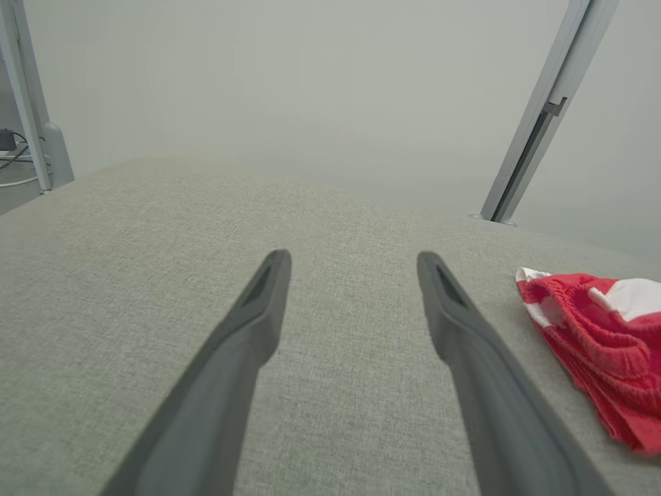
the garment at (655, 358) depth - 17.4 cm
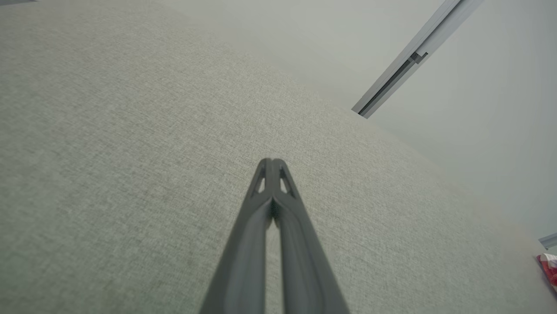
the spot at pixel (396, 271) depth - 18.5 cm
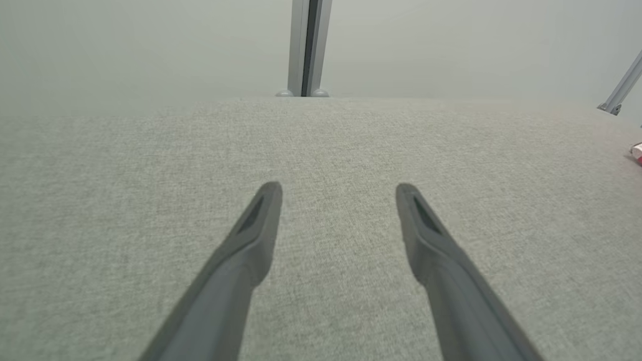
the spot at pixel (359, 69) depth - 63.3 cm
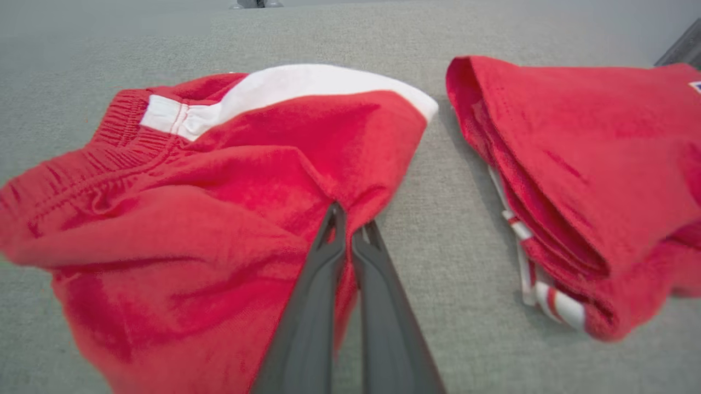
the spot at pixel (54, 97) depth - 20.7 cm
